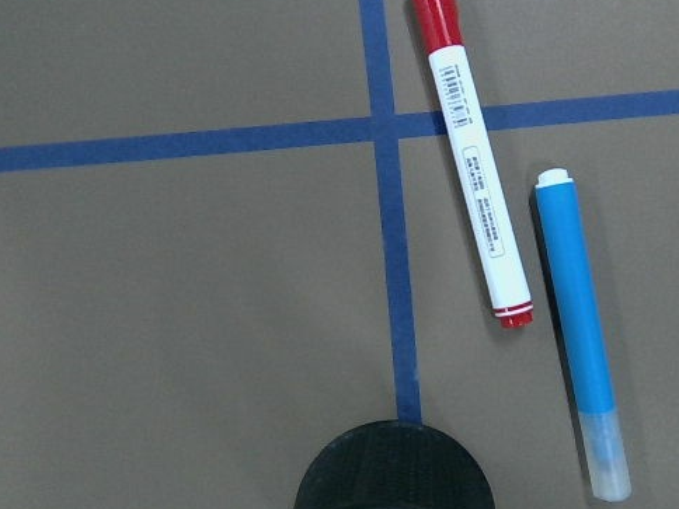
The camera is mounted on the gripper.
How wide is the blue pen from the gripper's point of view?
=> about 1.4cm
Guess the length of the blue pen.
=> about 13.3cm
